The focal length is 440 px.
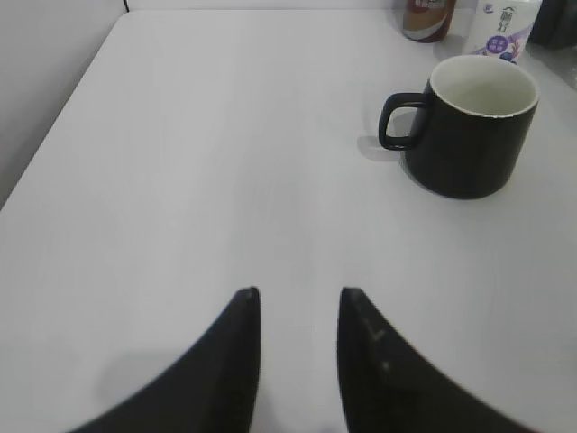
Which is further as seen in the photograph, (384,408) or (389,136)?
(389,136)

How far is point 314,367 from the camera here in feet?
0.915

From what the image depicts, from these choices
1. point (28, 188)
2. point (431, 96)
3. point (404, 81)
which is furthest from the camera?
point (404, 81)

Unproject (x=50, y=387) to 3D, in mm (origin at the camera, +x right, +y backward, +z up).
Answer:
(-146, -274, -114)

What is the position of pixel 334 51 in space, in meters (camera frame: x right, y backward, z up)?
(0.056, -0.538, 0.181)

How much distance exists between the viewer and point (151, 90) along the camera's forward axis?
0.489m

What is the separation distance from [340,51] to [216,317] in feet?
1.205

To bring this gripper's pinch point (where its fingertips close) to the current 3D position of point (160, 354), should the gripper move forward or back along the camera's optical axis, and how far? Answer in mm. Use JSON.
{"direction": "forward", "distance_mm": 167}

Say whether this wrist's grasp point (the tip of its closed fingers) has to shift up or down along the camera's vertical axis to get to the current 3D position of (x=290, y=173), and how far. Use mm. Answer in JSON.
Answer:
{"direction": "up", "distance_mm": 57}

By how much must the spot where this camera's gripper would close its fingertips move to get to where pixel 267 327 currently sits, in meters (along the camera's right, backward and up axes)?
(-0.017, -0.177, -0.053)

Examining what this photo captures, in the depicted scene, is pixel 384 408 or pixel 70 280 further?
pixel 70 280

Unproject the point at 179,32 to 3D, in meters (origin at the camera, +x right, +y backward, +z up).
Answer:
(-0.140, -0.576, 0.217)

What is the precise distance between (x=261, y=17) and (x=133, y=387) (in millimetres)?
491

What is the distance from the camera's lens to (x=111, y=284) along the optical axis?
323mm

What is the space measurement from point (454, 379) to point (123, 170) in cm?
31.5

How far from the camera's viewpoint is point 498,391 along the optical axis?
10.51 inches

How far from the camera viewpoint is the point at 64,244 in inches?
13.68

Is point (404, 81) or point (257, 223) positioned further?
point (404, 81)

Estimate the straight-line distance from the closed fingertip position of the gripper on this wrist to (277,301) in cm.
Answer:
19.4

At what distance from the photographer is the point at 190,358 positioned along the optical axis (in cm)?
8.3

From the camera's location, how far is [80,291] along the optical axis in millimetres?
319

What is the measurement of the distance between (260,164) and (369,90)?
6.43 inches

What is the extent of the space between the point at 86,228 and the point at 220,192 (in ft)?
0.362

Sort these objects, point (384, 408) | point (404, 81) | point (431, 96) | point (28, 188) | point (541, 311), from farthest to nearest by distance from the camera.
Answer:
1. point (404, 81)
2. point (28, 188)
3. point (431, 96)
4. point (541, 311)
5. point (384, 408)

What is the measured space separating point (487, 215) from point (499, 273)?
0.184 ft

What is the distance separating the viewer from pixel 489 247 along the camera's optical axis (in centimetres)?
33.8

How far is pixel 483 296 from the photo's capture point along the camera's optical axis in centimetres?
31.0
